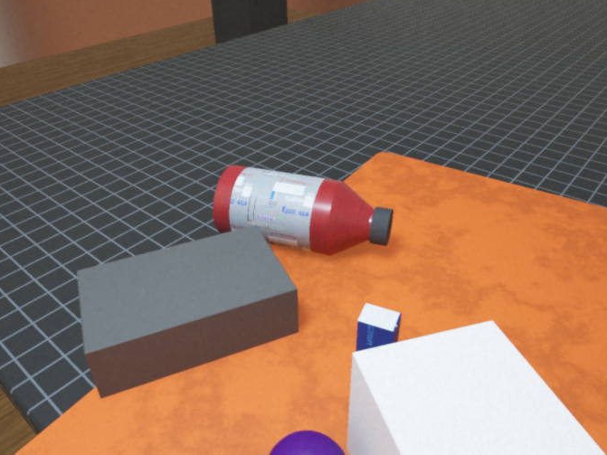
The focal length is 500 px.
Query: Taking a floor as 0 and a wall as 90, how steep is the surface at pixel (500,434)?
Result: Roughly 0 deg.
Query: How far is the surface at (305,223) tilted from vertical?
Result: Roughly 19 deg.
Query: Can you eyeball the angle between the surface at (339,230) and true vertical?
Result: Roughly 12 deg.
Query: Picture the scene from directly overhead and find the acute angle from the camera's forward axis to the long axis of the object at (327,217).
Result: Roughly 71 deg.
